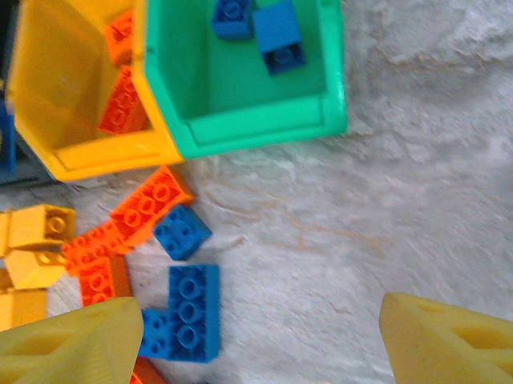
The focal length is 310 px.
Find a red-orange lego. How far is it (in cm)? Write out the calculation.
Pixel: (164, 191)
Endpoints: (119, 232), (182, 179)
Size in pixels = √((182 − 119)² + (232 − 179)²) = 82 px
Real size ≈ 6.6 cm
Distance = focal length × real size / size in pixels = 310 × 6.6 / 82 = 25.0 cm
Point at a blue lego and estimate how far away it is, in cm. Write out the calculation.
Pixel: (275, 22)
Endpoints: (258, 43), (299, 31)
Size in pixels = √((299 − 258)² + (43 − 31)²) = 43 px
Real size ≈ 3.1 cm
Distance = focal length × real size / size in pixels = 310 × 3.1 / 43 = 22.3 cm
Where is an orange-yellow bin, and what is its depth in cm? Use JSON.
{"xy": [62, 75], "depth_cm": 27.4}
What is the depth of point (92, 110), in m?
0.30
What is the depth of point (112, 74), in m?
0.31
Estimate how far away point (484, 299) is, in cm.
18.5
